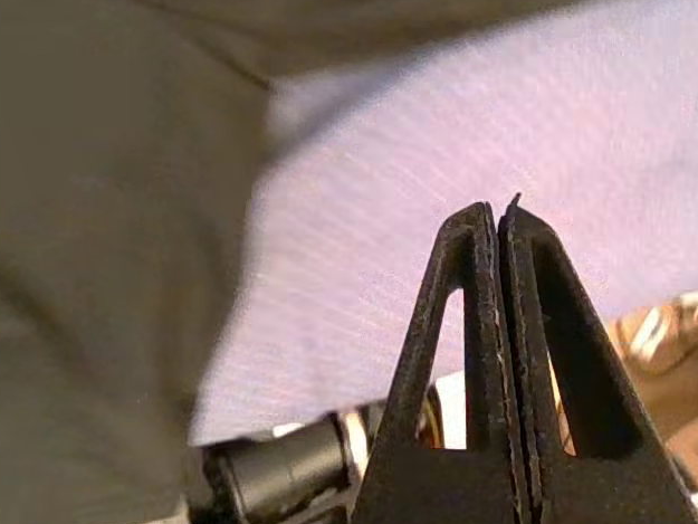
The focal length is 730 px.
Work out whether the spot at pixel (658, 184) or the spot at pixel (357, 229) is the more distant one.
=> spot at pixel (658, 184)
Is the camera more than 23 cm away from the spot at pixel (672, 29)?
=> Yes.
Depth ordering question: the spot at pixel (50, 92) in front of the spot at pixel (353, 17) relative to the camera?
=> Yes.
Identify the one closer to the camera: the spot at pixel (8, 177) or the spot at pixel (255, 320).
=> spot at pixel (8, 177)
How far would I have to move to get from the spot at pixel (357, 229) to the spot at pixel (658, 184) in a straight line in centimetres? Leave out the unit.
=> 16.5
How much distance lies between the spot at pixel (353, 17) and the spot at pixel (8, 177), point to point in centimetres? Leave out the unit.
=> 10.7
